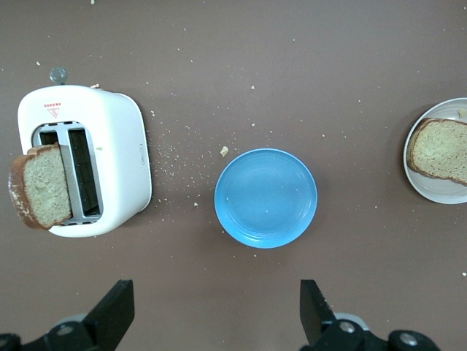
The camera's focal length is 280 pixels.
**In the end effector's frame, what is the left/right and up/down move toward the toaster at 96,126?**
0.183 m to the left; 0.115 m up.

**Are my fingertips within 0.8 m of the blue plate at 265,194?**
Yes.

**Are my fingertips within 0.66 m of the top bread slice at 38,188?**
Yes.

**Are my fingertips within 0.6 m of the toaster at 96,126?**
Yes.

